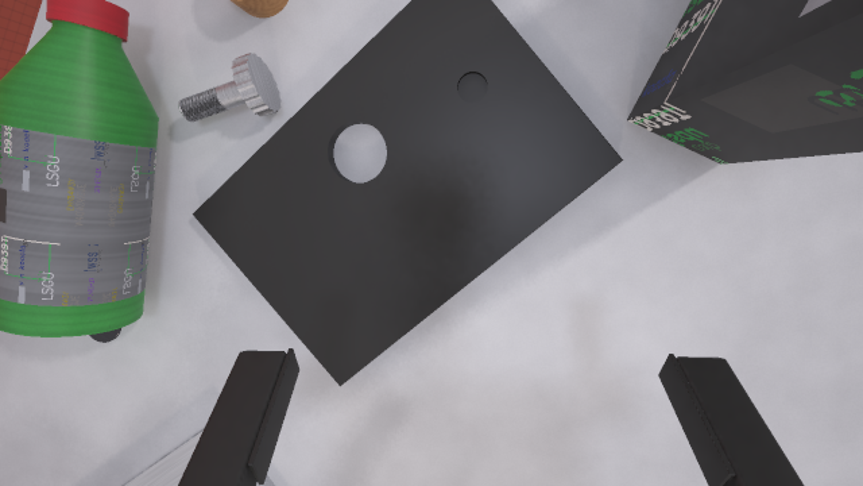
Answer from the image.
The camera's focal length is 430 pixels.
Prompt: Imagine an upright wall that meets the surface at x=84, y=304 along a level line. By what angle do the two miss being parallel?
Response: roughly 37°

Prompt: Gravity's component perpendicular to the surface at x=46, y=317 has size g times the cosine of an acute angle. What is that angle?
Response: roughly 28°

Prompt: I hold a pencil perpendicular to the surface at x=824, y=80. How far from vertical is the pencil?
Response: roughly 90°

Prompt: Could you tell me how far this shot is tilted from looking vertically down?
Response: roughly 10°

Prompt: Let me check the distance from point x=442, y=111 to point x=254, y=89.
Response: roughly 3 inches

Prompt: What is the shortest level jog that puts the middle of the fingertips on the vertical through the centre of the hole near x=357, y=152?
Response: roughly 4 inches

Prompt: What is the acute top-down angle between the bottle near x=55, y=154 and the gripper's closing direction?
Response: roughly 80°

